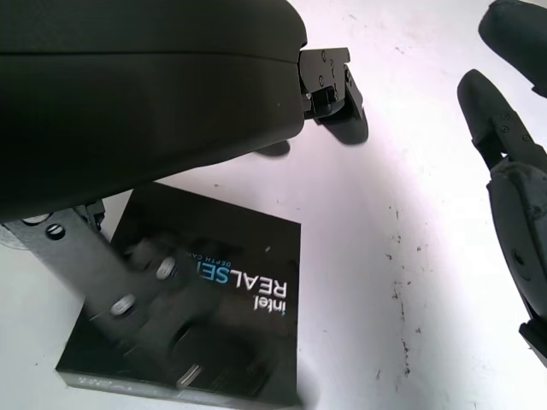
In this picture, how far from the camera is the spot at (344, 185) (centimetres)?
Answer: Looks like 24 centimetres.
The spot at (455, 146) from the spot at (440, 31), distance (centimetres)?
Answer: My estimate is 13 centimetres.
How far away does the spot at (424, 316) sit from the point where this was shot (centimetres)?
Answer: I'd say 22 centimetres.
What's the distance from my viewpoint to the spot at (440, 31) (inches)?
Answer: The depth is 13 inches.
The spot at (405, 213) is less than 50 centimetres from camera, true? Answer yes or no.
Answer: yes
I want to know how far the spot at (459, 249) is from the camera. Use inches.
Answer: About 10 inches.
